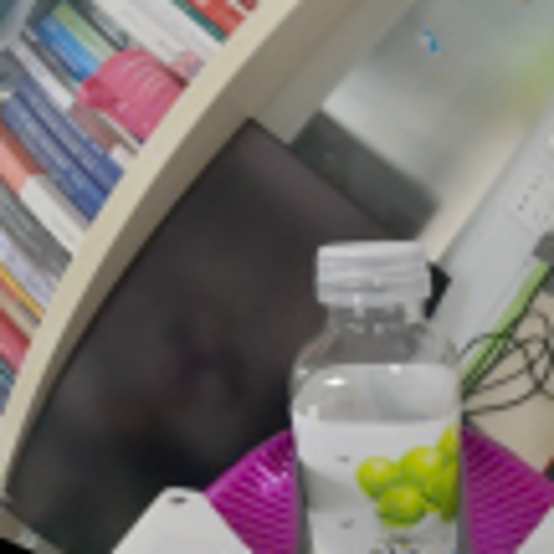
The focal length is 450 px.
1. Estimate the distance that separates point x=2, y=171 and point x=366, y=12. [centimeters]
roughly 51.0 cm
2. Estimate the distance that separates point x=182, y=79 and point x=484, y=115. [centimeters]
roughly 43.9 cm
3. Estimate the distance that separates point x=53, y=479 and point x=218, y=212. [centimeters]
roughly 35.6 cm
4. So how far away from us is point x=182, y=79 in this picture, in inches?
roughly 14.2 in
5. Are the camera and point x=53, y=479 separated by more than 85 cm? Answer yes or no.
no
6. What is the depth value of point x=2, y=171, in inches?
roughly 15.6 in
